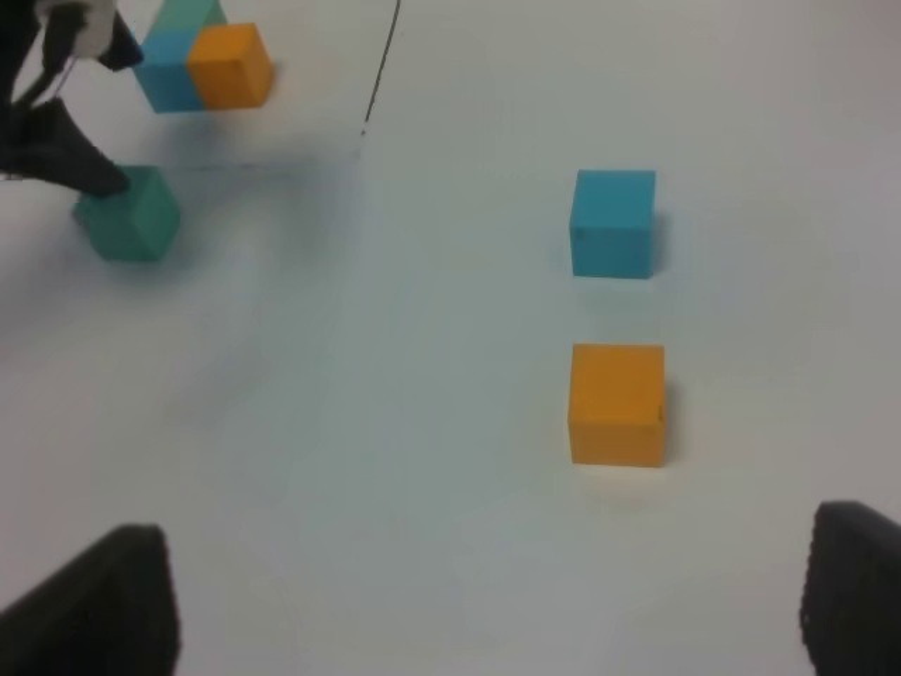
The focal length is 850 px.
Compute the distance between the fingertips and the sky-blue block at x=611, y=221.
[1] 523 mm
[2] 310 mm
[2]
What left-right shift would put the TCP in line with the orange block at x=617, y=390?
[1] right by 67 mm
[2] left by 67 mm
[1]
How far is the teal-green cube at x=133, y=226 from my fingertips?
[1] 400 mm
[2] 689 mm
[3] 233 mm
[1]
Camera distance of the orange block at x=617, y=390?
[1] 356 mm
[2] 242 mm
[1]
